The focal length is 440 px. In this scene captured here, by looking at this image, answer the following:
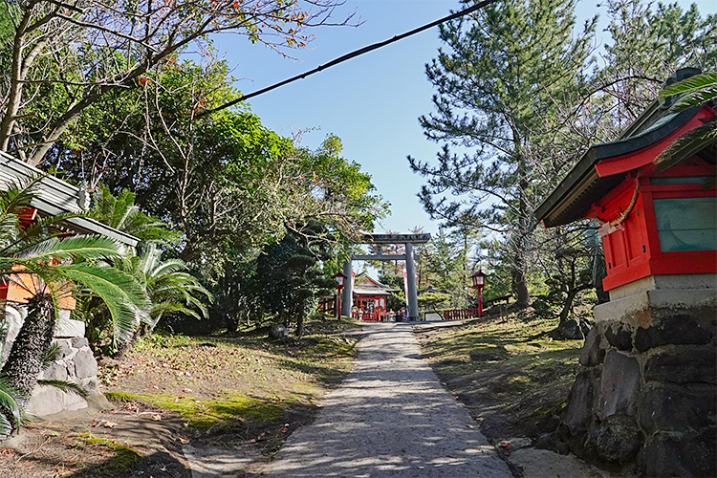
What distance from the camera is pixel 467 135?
17.1 m

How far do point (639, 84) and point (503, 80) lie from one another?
760cm

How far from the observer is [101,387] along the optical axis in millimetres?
6930

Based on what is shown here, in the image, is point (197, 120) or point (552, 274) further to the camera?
point (552, 274)

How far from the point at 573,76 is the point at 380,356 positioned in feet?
38.4

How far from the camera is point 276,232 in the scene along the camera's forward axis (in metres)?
13.3

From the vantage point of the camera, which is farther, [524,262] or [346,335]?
[346,335]

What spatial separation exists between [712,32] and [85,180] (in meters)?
19.5

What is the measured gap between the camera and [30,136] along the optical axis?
34.1ft

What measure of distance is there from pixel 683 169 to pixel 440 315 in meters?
26.3

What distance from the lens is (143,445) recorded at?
4.34 meters

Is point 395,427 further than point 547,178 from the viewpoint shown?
No

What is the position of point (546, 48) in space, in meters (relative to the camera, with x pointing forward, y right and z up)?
(15.94, 6.82, 6.92)

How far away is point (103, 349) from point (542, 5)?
17.3m

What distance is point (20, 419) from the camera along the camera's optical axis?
4.00 meters

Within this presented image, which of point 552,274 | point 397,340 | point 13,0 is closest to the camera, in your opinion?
point 13,0

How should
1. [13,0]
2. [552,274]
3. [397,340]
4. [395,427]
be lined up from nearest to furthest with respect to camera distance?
1. [395,427]
2. [13,0]
3. [552,274]
4. [397,340]

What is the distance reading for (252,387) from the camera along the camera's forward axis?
8.26 meters

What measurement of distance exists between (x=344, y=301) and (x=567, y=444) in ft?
71.5

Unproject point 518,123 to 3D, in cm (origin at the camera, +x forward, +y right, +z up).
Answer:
(1538, 561, 403)

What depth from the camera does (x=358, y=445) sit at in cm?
494

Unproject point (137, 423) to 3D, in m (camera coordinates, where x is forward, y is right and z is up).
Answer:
(5.05, -2.55, -2.12)

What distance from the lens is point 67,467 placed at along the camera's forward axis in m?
3.60
